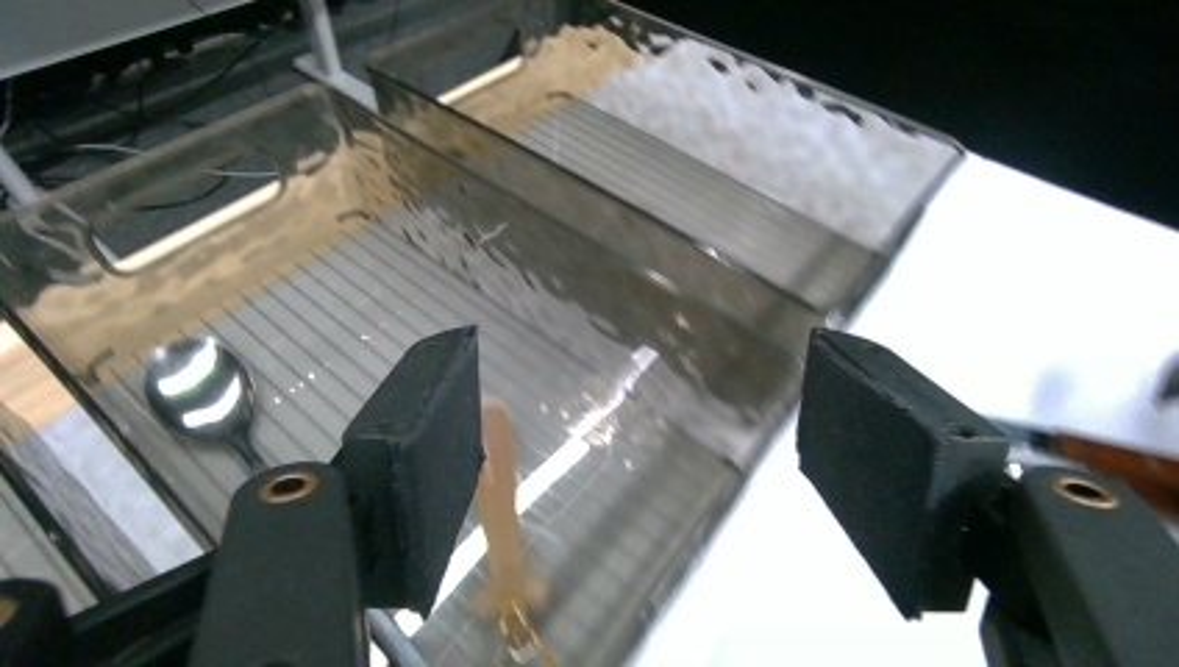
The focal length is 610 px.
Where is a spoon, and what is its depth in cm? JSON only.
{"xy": [198, 382], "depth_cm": 24.2}
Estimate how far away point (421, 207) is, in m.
0.295
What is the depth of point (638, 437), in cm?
26.0
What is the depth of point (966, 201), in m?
0.380
